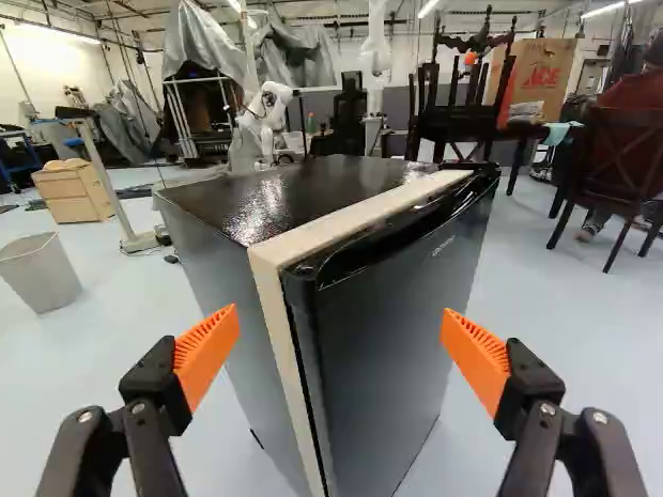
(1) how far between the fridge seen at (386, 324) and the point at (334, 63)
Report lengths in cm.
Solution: Around 427.9 cm, point to point.
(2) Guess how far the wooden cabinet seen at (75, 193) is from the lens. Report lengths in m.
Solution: Maybe 2.533 m.
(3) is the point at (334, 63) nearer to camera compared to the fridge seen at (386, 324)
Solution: no
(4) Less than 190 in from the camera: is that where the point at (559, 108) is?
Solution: yes
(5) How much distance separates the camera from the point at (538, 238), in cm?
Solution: The point at (538, 238) sits about 186.7 cm away.
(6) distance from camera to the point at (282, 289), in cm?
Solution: I'd estimate 22.1 cm.
